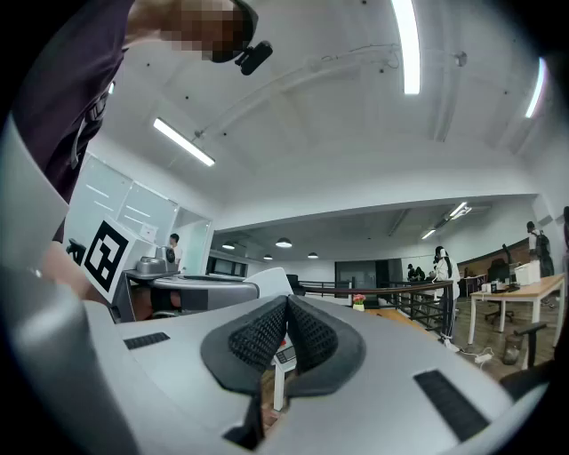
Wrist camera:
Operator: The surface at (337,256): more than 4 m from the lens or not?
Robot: Yep
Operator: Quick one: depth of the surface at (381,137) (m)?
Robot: 2.13
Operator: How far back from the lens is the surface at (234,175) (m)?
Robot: 3.63
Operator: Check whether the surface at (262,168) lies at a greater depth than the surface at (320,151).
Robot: Yep
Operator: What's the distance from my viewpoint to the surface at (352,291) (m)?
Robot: 1.59
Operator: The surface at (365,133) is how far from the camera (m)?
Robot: 2.21
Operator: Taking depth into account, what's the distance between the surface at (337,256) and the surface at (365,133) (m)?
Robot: 6.02
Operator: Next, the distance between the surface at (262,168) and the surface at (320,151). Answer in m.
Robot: 1.60
